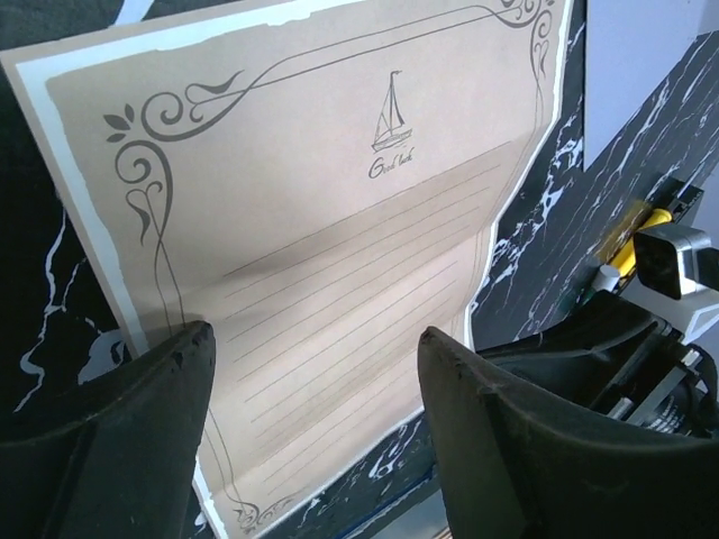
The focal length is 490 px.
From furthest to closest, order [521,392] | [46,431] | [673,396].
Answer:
[673,396] → [521,392] → [46,431]

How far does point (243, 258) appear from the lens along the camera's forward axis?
140 millimetres

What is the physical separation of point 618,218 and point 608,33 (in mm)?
252

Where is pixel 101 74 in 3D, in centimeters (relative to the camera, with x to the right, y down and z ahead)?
(-4.9, -3.7, 8.8)

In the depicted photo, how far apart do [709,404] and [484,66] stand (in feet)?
0.93

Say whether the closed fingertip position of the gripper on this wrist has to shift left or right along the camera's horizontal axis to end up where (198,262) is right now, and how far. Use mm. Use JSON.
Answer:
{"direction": "left", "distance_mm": 30}

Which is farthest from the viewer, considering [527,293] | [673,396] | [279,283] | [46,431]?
[527,293]

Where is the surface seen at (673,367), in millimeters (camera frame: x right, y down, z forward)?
(186, 59, 301)

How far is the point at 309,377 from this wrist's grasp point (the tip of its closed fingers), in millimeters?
64

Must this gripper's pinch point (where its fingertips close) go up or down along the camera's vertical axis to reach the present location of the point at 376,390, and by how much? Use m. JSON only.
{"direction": "down", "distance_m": 0.047}

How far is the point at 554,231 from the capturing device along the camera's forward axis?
0.34m

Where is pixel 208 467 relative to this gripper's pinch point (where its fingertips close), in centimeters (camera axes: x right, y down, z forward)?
(-4.5, 5.9, 3.8)

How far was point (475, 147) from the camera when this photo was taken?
0.20m

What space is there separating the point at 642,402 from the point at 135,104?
321 millimetres

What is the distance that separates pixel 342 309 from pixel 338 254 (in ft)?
0.10

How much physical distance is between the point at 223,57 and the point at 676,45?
305mm

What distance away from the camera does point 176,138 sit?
0.11 m

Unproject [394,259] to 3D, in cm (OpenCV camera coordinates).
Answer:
(1.4, -0.4, 20.2)

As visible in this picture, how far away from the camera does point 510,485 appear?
0.254ft

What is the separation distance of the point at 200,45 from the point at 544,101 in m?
0.17

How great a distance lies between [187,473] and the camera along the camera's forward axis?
0.377 ft

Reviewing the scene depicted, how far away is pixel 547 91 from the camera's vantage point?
21.7 centimetres

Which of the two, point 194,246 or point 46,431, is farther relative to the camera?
point 194,246

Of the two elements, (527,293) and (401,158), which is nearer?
(401,158)

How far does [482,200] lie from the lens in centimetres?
22.9

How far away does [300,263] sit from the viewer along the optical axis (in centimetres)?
16.0
